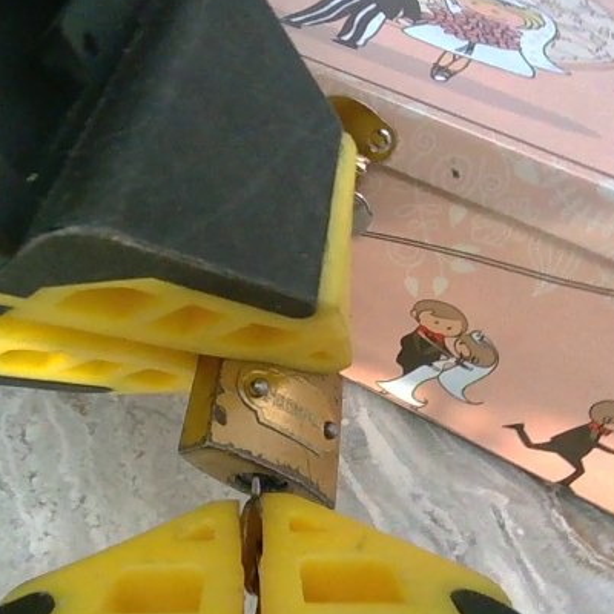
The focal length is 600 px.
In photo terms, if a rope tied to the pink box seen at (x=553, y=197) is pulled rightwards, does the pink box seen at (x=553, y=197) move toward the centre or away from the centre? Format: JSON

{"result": "away from the centre"}

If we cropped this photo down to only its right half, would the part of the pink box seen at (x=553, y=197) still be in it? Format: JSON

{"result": "yes"}

